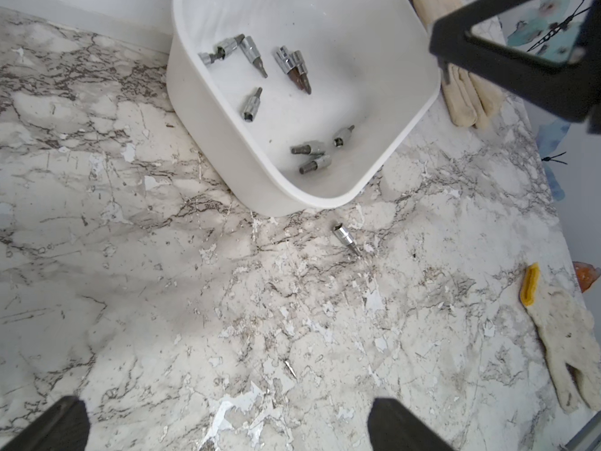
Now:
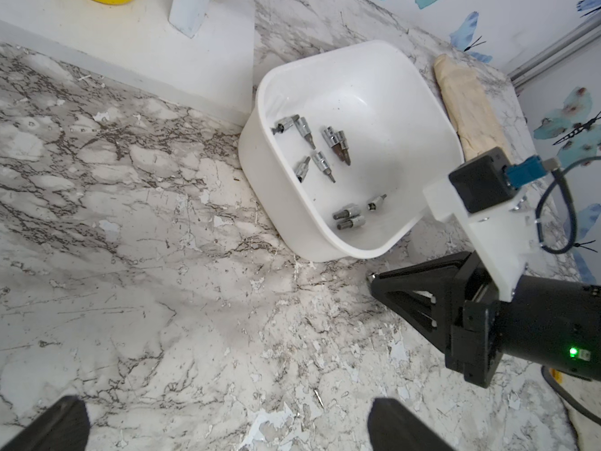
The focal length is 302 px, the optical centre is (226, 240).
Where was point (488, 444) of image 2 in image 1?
[465, 376]
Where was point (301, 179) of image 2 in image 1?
[251, 117]
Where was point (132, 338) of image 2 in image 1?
[51, 347]
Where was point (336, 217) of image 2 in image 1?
[298, 157]
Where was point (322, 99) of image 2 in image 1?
[272, 12]
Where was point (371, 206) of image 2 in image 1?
[337, 141]
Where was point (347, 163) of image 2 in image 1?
[306, 91]
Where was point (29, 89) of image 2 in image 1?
out of view
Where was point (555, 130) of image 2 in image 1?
[530, 33]
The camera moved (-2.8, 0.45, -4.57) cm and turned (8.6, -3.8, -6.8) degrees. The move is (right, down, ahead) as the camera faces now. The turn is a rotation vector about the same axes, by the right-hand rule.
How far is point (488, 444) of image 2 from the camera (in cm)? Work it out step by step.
Same point in image 1: (465, 376)
Lens distortion: small, but non-square pixels can throw off triangulation
Depth ≈ 31.8 cm
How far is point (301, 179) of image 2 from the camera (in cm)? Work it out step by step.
Same point in image 1: (251, 117)
Lens distortion: small, but non-square pixels can throw off triangulation
Depth ≈ 30.4 cm
